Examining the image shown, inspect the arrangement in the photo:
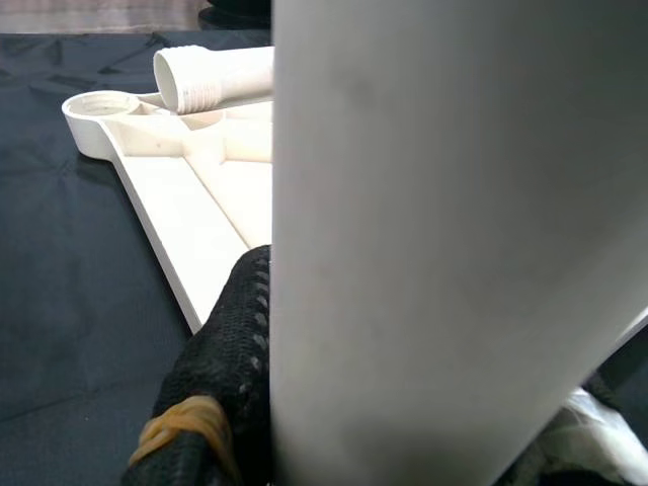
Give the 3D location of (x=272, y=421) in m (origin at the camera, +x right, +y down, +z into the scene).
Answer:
(-0.008, 0.029, 0.065)

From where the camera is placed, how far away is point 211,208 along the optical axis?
0.26 m

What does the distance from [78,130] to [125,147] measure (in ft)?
0.12

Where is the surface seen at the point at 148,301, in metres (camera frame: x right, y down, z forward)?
(-0.096, 0.034, 0.219)

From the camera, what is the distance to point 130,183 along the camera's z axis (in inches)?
10.40

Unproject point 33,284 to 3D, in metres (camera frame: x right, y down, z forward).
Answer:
(-0.158, 0.025, 0.219)

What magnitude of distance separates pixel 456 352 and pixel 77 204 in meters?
0.28

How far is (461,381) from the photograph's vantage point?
2.63 inches

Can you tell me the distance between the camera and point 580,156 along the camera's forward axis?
7.2 centimetres

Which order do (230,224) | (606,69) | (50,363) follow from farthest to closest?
(230,224)
(50,363)
(606,69)

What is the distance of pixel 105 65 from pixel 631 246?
518mm

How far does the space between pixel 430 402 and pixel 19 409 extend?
0.18m

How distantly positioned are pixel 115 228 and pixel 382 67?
0.24 meters

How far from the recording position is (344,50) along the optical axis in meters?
0.07

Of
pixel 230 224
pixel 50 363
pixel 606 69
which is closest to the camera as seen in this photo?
pixel 606 69

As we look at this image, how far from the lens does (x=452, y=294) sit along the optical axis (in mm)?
78

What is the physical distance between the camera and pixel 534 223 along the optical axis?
0.249 ft

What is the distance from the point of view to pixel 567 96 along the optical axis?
69 millimetres

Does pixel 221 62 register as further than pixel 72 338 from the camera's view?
Yes

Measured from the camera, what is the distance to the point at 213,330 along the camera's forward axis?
2.62 inches

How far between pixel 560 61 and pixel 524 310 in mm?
42

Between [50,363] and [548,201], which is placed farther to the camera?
[50,363]

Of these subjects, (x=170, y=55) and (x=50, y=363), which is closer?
(x=50, y=363)
